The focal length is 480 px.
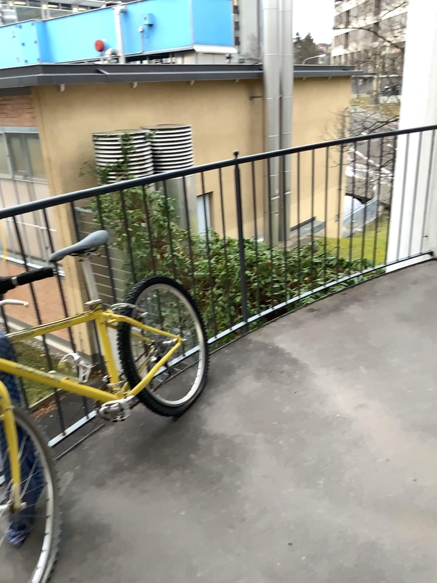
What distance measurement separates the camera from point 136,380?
2029mm

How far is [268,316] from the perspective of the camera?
3012mm

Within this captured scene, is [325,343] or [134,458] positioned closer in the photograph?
[134,458]

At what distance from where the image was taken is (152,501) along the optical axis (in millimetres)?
1728

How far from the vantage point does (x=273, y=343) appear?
2.75 meters

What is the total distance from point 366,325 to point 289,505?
4.81 feet

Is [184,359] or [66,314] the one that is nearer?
[66,314]

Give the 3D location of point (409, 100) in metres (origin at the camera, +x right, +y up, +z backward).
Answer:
(1.63, 1.57, -4.10)

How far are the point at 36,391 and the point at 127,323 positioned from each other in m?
0.51

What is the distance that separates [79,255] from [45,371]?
1.72ft

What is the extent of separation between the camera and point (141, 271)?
88.9 inches

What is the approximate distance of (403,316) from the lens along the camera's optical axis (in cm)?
298

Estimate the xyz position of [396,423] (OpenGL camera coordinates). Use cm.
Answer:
(76, -59, -206)

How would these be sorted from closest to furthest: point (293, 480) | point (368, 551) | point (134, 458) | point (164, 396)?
point (368, 551) < point (293, 480) < point (134, 458) < point (164, 396)

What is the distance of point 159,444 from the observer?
79.0 inches

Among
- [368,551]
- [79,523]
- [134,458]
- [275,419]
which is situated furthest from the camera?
[275,419]

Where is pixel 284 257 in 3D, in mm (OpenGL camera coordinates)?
(426, 176, -3074)

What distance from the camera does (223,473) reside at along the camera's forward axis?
72.6 inches

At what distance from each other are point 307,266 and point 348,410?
1282 millimetres

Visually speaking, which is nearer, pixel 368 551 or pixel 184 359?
pixel 368 551

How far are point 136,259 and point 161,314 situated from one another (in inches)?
11.4

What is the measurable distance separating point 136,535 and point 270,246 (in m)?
1.84

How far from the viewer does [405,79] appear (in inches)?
160
